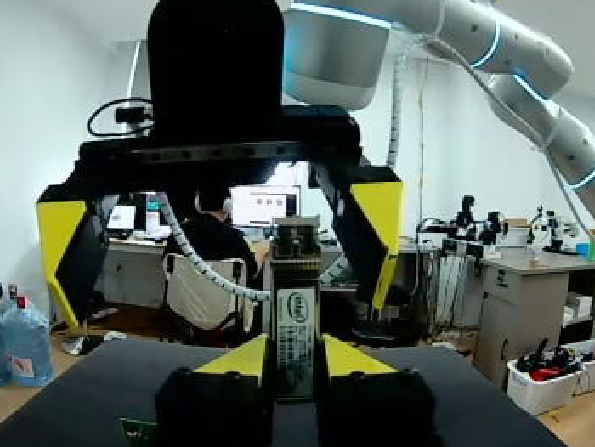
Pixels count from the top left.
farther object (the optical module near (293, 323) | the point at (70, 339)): The point at (70, 339).
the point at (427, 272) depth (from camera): 2.7 meters.
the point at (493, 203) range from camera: 3.0 meters.
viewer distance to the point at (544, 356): 1.5 meters.
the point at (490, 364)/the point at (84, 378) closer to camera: The point at (84, 378).
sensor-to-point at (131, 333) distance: 2.4 meters.
